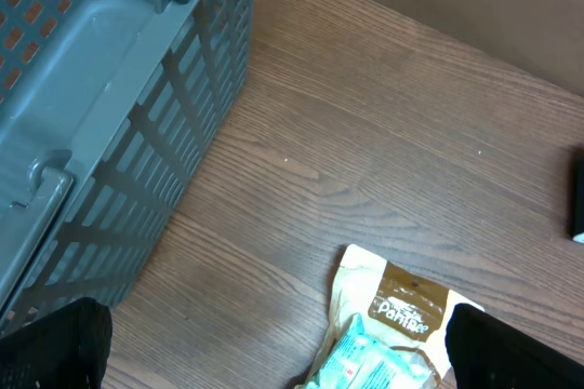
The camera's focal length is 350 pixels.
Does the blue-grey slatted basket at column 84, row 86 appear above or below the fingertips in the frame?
above
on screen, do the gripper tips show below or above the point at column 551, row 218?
below
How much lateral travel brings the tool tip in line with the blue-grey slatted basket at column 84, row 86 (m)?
0.229 to the left
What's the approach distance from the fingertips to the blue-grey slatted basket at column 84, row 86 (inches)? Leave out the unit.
14.3
